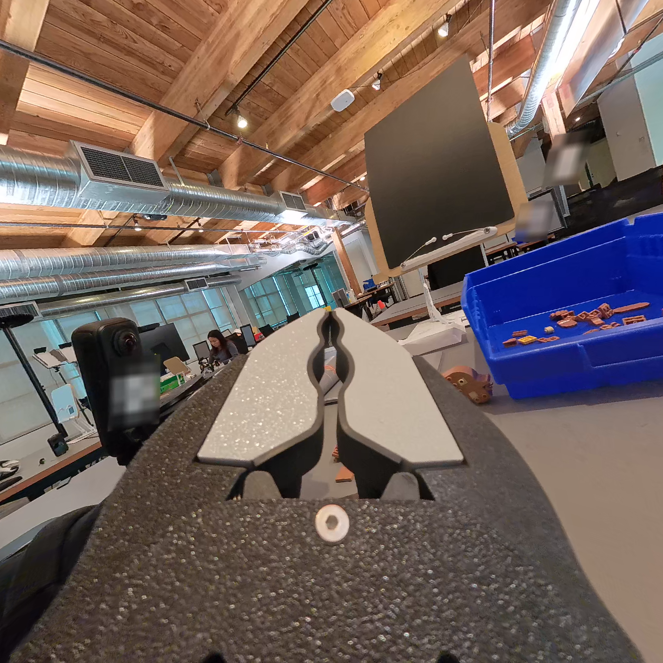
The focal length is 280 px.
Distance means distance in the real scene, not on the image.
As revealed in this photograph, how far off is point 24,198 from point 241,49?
82.14 inches

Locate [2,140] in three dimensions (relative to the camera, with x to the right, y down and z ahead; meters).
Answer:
(-2.660, -1.546, 2.250)

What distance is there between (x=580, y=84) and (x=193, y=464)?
6.810 metres

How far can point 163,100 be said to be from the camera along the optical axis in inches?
108.98

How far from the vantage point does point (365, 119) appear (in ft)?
13.655

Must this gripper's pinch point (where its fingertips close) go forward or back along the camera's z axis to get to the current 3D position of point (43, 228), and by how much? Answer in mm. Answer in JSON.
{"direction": "forward", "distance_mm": 3716}

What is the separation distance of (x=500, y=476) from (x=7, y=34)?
3.030 meters

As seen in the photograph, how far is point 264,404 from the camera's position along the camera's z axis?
3.04 inches

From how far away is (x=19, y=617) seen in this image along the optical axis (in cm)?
17.3

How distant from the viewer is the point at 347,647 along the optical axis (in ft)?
0.122

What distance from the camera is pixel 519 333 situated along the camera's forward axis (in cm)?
39.7

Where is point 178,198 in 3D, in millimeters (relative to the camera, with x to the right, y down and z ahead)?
(-1686, -1465, 3069)

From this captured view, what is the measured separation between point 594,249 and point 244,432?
546 mm

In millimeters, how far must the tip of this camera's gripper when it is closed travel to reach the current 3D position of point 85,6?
3286

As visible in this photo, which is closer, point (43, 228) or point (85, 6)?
point (85, 6)

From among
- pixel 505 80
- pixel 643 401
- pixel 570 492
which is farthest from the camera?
pixel 505 80

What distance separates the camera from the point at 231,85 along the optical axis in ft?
8.151

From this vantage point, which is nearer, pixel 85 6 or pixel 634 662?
pixel 634 662

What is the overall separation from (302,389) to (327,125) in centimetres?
521.3

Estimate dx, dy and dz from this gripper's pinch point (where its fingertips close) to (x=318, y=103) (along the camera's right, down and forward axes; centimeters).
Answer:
(-15.6, -268.3, 313.5)

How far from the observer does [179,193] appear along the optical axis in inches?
119.35

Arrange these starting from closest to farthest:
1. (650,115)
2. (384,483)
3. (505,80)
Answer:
(384,483)
(505,80)
(650,115)

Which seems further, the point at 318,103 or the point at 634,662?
the point at 318,103

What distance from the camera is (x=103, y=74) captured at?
2.355m

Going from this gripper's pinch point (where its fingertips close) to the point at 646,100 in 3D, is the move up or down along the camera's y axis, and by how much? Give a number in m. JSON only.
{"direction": "up", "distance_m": 3.963}

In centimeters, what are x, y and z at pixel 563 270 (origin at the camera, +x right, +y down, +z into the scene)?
(35.5, -9.4, 42.6)

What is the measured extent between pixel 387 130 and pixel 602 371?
2.572 ft
